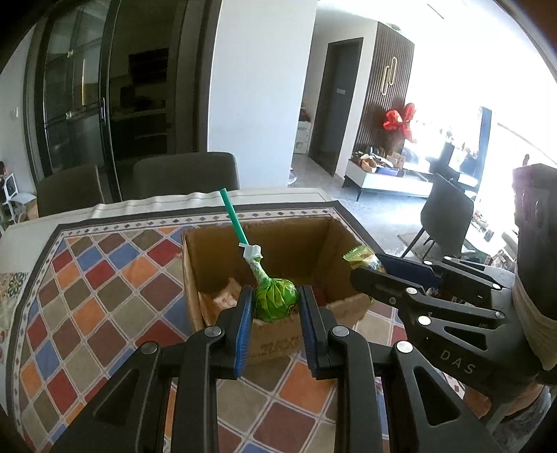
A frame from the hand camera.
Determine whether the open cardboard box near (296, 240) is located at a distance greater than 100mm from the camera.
Yes
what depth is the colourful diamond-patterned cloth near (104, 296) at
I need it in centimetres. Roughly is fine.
31cm
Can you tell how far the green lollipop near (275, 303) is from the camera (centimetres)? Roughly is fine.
11cm
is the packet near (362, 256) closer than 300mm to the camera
Yes
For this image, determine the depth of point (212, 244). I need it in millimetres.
284mm
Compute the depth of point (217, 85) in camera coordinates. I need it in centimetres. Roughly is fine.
100cm
